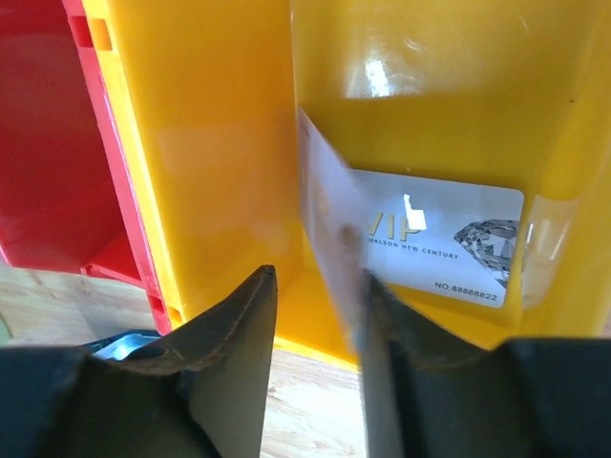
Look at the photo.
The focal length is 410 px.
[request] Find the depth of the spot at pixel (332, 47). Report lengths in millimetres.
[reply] 146 millimetres.
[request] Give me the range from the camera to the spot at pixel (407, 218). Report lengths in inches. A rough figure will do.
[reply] 6 inches.
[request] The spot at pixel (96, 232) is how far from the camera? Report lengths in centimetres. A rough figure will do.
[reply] 24 centimetres.
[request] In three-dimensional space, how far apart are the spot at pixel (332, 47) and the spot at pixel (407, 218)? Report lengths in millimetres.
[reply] 71 millimetres.
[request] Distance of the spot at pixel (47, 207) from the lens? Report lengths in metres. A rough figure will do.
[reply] 0.21 metres.
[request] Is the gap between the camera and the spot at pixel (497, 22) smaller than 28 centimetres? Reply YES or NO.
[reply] YES.
